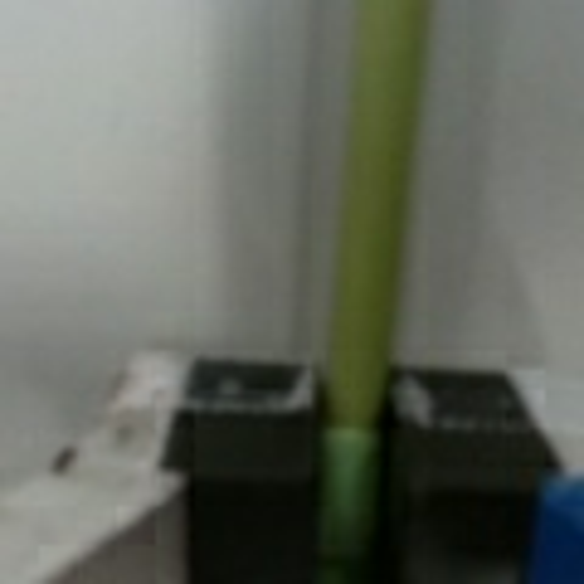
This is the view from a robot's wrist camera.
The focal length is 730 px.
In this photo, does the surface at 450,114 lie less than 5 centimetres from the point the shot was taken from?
No.
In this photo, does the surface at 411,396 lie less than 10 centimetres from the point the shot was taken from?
Yes.
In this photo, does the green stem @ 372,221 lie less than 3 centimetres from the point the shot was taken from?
No.
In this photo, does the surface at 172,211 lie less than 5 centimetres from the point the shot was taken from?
No.
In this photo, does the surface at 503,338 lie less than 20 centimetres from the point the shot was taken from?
Yes.
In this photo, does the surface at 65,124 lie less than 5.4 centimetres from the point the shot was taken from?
No.
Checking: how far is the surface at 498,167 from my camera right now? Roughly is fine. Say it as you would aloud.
Ten centimetres.
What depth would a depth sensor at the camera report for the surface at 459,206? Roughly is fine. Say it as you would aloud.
Ten centimetres.
